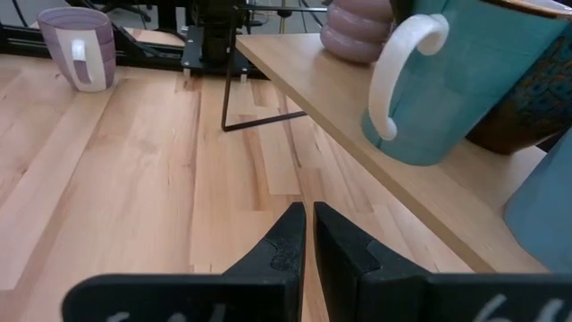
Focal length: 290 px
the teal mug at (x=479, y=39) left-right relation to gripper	Right.
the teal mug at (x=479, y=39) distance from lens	0.162 m.
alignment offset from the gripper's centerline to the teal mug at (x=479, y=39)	0.100 m right, 0.064 m up.
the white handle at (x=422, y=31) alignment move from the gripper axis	0.066 m right, 0.067 m up.
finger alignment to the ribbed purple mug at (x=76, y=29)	0.288 m left, 0.087 m up.
